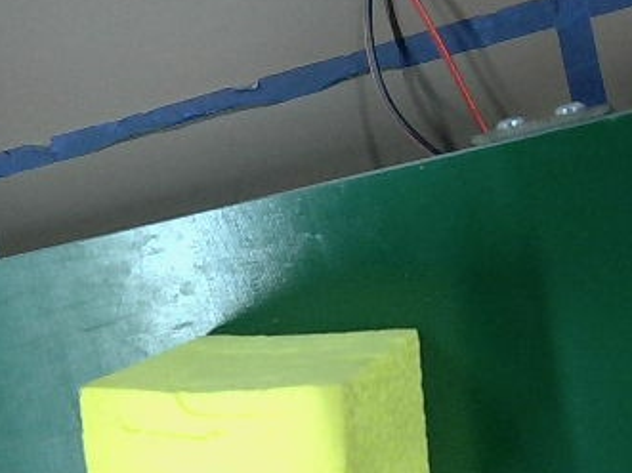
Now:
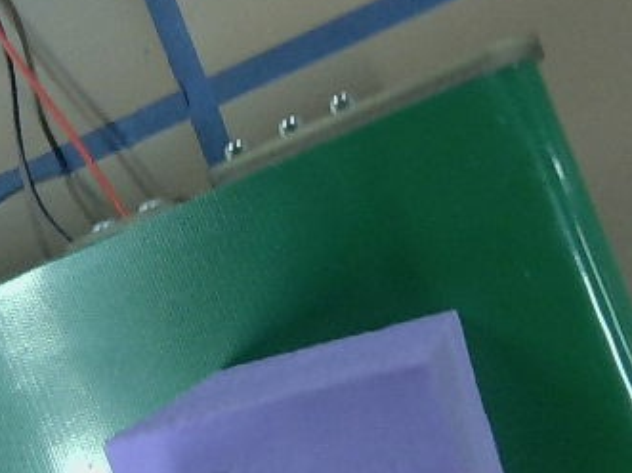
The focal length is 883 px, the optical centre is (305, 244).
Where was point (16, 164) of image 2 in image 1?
[356, 50]
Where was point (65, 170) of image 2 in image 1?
[407, 63]
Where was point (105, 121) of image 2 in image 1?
[459, 17]
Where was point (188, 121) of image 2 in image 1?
[553, 29]
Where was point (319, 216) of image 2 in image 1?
out of view
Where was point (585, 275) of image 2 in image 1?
out of view
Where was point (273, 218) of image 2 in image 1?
out of view
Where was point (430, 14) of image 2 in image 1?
out of view
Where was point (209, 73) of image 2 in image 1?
out of view
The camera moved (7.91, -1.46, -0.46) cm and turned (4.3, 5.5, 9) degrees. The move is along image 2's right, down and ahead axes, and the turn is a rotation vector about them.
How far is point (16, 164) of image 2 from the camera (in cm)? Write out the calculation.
Match in image 1: (356, 50)
Lens distortion: small
Corrected for the turn = (356, 50) rotated by (-4.3, -5.5, -9) degrees = (246, 119)
Parallax in x = 246 - 16 = 230 px
Pixels from centre = 246 - 305 = -59 px
Depth = (focal length × move right - pixels from centre × move ahead) / parallax = (883 × 7.91 - (-59) × (-0.46)) / 230 = (6984.53 - 27.14) / 230 = 6957.39 / 230 = 30.2 cm
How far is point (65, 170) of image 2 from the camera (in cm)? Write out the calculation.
Match in image 1: (407, 63)
Lens distortion: small
Corrected for the turn = (407, 63) rotated by (-4.3, -5.5, -9) degrees = (298, 125)
Parallax in x = 298 - 65 = 233 px
Pixels from centre = 298 - 305 = -7 px
Depth = (focal length × move right - pixels from centre × move ahead) / parallax = (883 × 7.91 - (-7) × (-0.46)) / 233 = (6984.53 - 3.22) / 233 = 6981.31 / 233 = 30.0 cm
